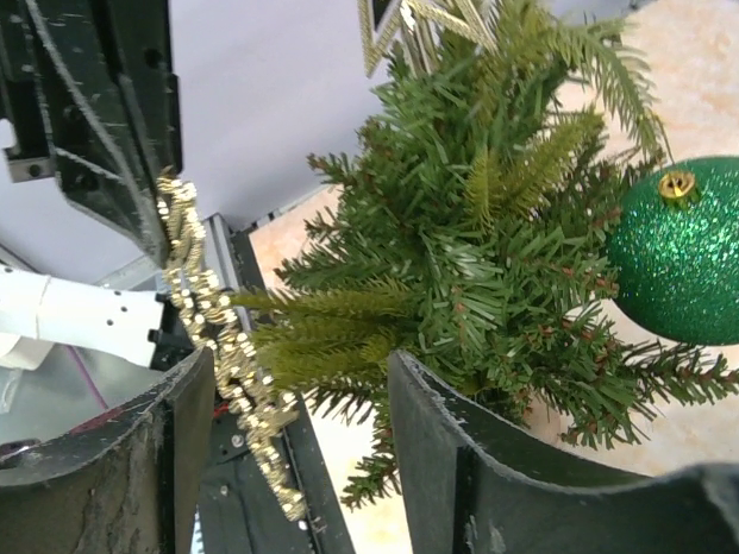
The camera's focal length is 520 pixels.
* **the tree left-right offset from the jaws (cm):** right by 6.5
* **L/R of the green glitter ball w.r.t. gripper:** right
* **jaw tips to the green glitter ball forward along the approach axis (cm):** 5.0
